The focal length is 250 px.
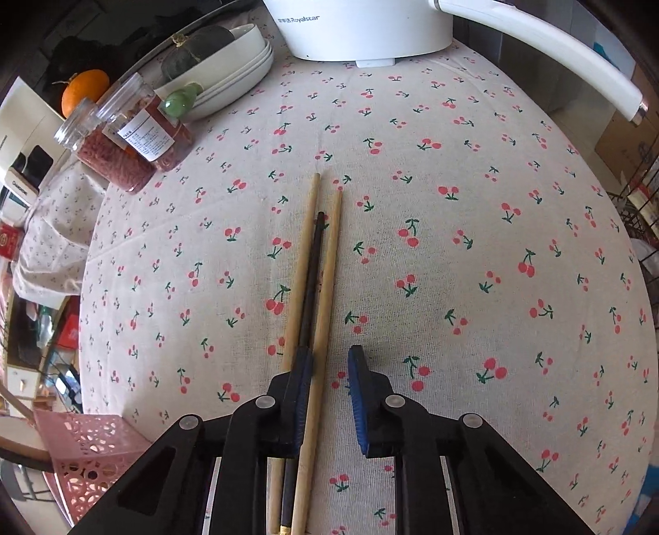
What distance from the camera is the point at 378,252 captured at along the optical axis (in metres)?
0.140

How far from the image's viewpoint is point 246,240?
0.540 feet

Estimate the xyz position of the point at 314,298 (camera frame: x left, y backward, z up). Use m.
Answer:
(0.009, -0.141, -0.005)

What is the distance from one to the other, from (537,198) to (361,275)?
137mm

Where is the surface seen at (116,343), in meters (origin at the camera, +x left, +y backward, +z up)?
(0.210, -0.177, -0.052)

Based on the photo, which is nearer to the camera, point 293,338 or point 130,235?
point 293,338

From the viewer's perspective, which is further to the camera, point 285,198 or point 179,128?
point 179,128

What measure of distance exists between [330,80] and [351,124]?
0.093m

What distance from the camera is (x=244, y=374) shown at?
0.139 metres

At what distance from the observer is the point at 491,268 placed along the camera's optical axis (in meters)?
0.122

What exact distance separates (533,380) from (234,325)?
179 mm

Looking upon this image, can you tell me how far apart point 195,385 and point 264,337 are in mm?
65

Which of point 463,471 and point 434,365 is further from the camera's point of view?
point 434,365

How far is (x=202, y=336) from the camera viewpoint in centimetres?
15.3

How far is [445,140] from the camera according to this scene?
0.150 m

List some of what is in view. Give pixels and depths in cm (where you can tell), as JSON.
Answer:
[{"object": "pink holder", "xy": [90, 448]}, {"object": "white electric pot", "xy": [362, 29]}, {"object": "orange", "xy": [84, 84]}, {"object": "cherry-print tablecloth", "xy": [474, 247], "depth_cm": 12.7}]

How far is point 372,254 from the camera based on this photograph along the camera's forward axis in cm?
14.1

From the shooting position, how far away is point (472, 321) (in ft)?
0.385
